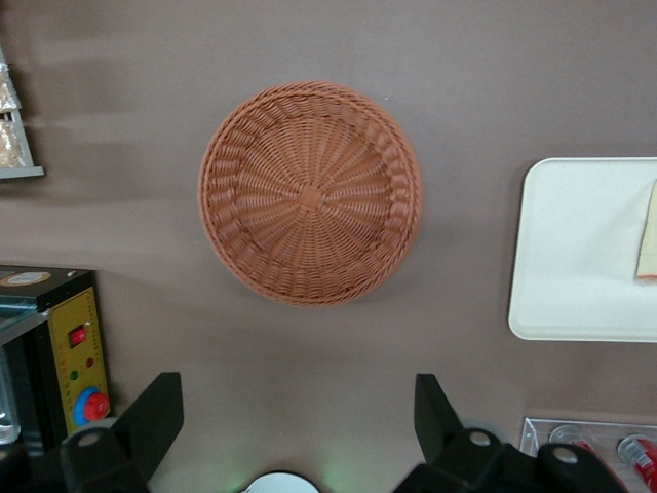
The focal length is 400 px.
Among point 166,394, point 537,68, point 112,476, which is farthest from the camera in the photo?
point 537,68

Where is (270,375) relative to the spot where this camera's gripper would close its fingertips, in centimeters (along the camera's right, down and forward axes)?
(-8.8, 15.0, 48.9)

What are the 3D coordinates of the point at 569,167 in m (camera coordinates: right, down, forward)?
(0.319, -0.112, 0.530)

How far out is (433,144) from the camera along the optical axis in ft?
1.765

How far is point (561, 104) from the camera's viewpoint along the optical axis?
513mm

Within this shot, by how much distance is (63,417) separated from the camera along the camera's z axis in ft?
1.858

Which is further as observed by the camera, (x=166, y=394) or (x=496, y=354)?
(x=496, y=354)

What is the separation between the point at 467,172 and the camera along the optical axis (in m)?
0.544

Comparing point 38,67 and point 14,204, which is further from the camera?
point 14,204

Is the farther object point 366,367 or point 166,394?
point 366,367

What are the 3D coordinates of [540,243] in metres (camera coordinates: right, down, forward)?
(0.296, -0.011, 0.560)

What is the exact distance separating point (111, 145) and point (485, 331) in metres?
0.617

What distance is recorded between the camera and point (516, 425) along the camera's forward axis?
641 mm

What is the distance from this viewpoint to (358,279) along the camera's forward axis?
551 millimetres

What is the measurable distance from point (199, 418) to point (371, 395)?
300mm

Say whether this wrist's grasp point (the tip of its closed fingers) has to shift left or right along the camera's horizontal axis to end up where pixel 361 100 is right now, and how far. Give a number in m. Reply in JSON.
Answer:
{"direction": "right", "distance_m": 0.049}

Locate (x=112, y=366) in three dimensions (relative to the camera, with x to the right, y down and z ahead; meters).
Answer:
(-0.371, 0.194, 0.670)

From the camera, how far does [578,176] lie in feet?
1.746

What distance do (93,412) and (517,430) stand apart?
676mm

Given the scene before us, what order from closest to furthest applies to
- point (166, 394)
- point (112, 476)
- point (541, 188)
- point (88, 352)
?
1. point (112, 476)
2. point (166, 394)
3. point (541, 188)
4. point (88, 352)

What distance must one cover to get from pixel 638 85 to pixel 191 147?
0.592 meters

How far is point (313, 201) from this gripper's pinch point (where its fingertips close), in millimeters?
413

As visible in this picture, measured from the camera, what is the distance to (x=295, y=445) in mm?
685

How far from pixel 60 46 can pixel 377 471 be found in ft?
2.668

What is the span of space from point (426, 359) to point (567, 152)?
0.357 m

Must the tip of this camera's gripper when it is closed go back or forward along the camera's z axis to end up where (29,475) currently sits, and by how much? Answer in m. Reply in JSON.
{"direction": "back", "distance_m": 0.065}

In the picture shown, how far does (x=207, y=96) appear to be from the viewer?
0.544 m
